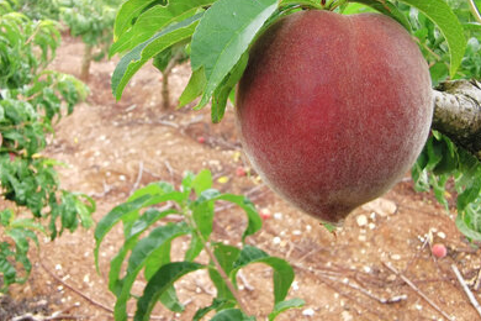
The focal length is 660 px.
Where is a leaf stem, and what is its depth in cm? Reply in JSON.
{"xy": [215, 261], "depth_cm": 53.9}
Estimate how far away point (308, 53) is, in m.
0.351
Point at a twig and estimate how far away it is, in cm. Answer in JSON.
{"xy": [368, 291], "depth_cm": 87.6}
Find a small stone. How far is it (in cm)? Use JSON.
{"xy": [381, 206], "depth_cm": 106.1}
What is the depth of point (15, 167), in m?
0.703
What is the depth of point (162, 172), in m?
1.243
